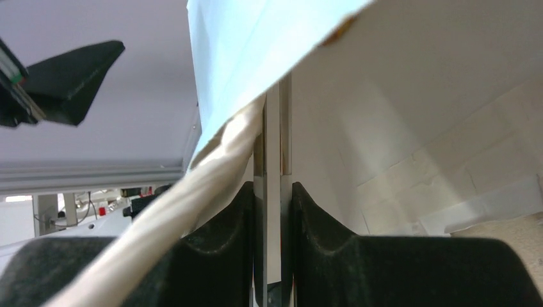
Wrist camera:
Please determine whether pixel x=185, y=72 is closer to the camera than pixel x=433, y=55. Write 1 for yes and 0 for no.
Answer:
0
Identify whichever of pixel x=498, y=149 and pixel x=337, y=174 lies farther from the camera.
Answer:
pixel x=337, y=174
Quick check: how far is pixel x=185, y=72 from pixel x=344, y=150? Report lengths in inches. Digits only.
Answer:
14.9
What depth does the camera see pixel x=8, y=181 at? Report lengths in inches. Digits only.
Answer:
21.1
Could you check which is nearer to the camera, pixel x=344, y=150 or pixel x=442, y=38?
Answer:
pixel x=442, y=38
